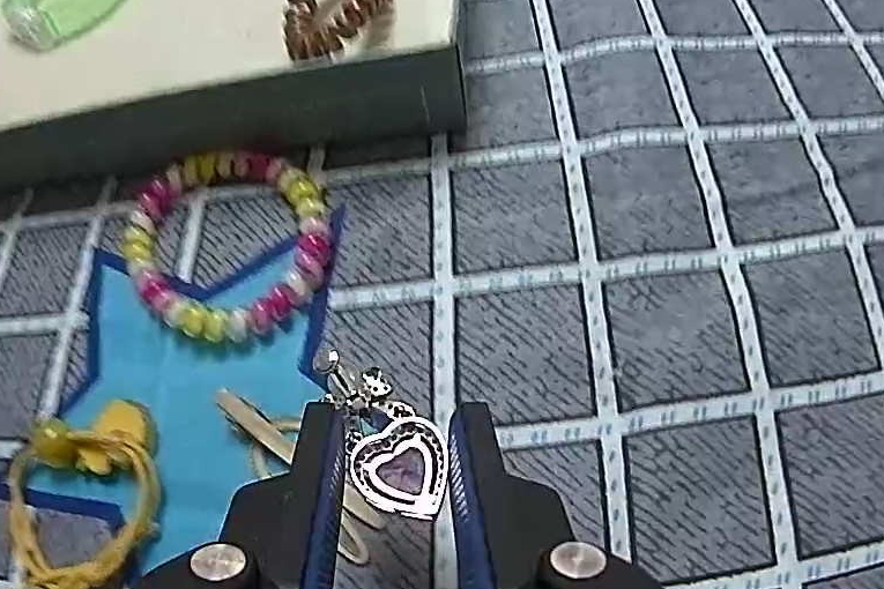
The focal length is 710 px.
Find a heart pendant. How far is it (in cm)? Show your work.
Pixel: (400, 469)
Edge pixels: (397, 417), (397, 514)
Apparent span = 514 - 417 = 97 px
True span: about 1.9 cm
Distance from the camera = focal length * true span / apparent span = 710 * 1.9 / 97 = 13.9 cm
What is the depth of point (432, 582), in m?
0.15
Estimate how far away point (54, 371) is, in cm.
20.0
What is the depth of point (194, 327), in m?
0.19
